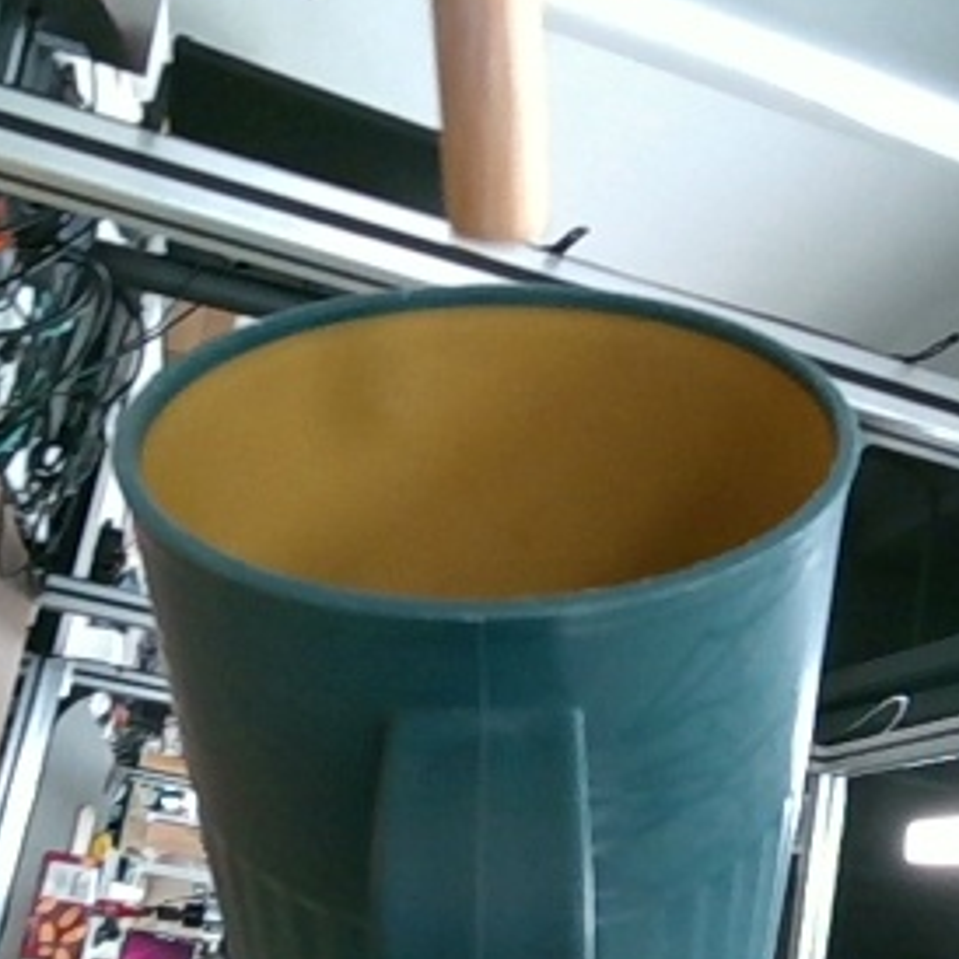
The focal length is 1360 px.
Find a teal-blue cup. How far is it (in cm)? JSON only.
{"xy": [491, 547], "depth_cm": 19.0}
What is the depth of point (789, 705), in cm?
13.7
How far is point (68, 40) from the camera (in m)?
0.82
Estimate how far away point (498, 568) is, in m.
0.19
